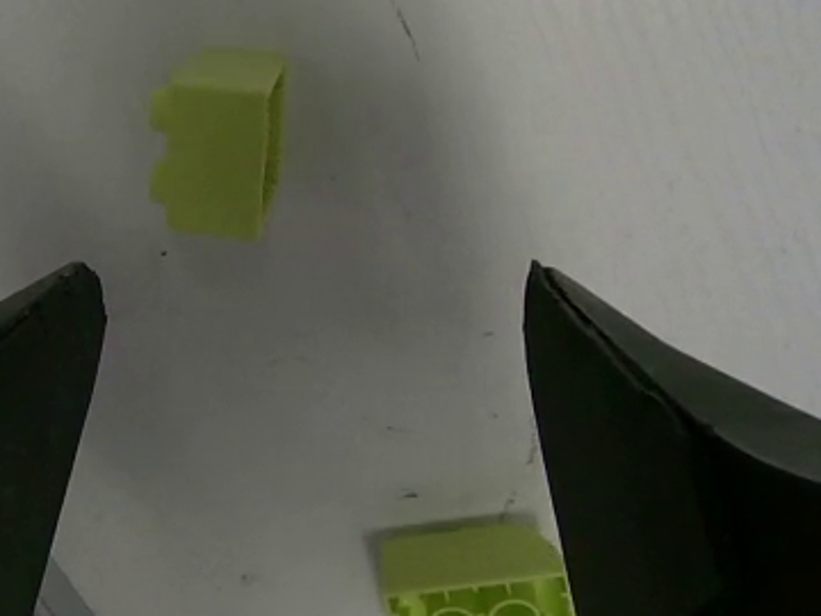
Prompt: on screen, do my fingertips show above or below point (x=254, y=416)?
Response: In the frame, the fingertips are above point (x=254, y=416).

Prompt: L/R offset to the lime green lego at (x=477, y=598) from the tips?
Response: Around 0.039 metres right.

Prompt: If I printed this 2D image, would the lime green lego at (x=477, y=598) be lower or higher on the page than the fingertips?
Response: The lime green lego at (x=477, y=598) is lower in the 2D image.

